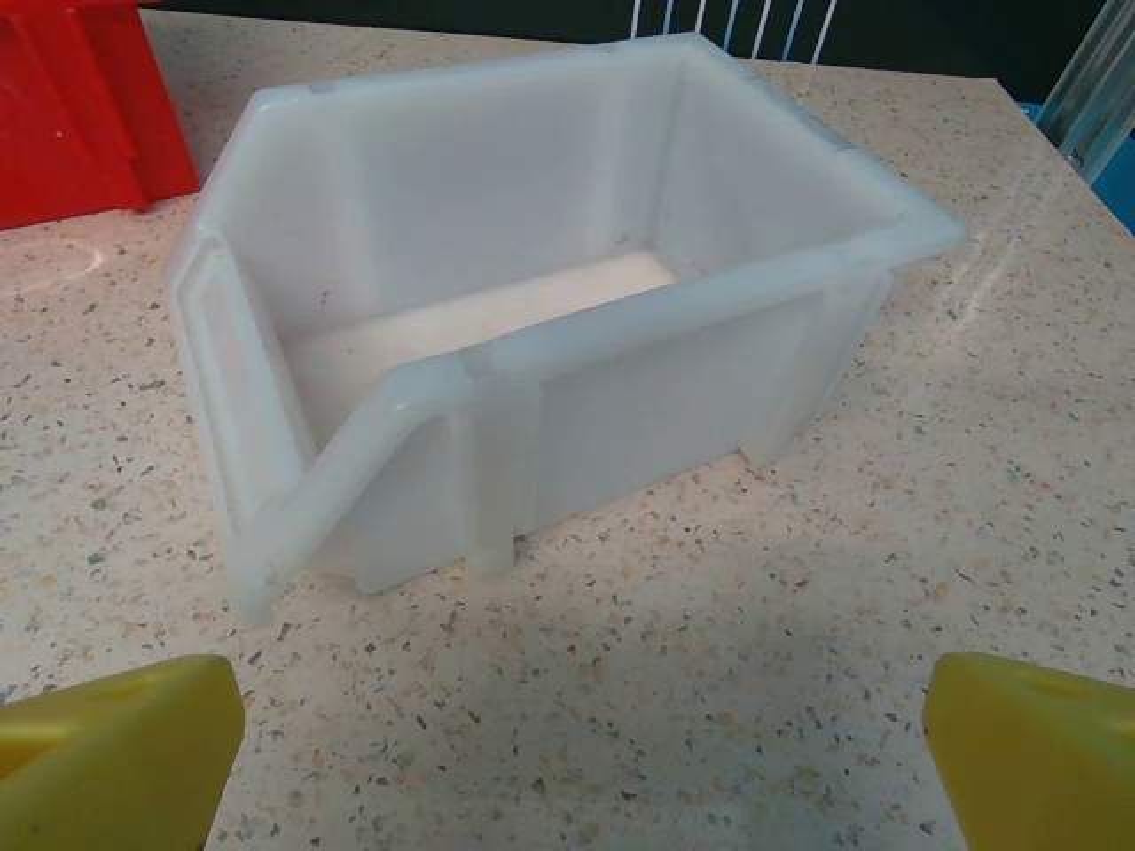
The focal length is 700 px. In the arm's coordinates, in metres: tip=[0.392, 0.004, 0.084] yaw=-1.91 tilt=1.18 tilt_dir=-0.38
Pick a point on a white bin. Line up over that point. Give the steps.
White bin: pixel (690, 392)
Spot straight below the gripper: (547, 820)
Gap right in the image ~ 0.031 m
Gap up in the image ~ 0.084 m
Image right, in the arm's axes = (cos(yaw), sin(yaw)) = (cos(-1.91), sin(-1.91)) = (-0.333, -0.943)
Image up, in the arm's axes = (-sin(yaw), cos(yaw)) = (0.943, -0.333)
Move = gap right * image right + gap up * image up = 0.031 * (-0.333, -0.943) + 0.084 * (0.943, -0.333) = (0.069, -0.057) m
Goal = tip + move = (0.392, 0.004) + (0.069, -0.057) = (0.461, -0.053) m
Distance to move = sqrt(0.069**2 + (-0.057)**2) = 0.089 m
Lined up already (within 0.02 m)? 0.089 >= 0.02, so no
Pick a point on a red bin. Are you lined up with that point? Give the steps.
Red bin: pixel (82, 109)
Spot straight below the gripper: (547, 820)
Gap right in the image ~ -0.166 m
Gap up in the image ~ 0.204 m
Image right, in the arm's axes = (cos(yaw), sin(yaw)) = (cos(-1.91), sin(-1.91)) = (-0.333, -0.943)
Image up, in the arm's axes = (-sin(yaw), cos(yaw)) = (0.943, -0.333)
Move = gap right * image right + gap up * image up = -0.166 * (-0.333, -0.943) + 0.204 * (0.943, -0.333) = (0.248, 0.089) m
Goal = tip + move = (0.392, 0.004) + (0.248, 0.089) = (0.640, 0.093) m
Distance to move = sqrt(0.248**2 + 0.089**2) = 0.263 m
Lined up (within 0.02 m)? 0.263 >= 0.02, so no
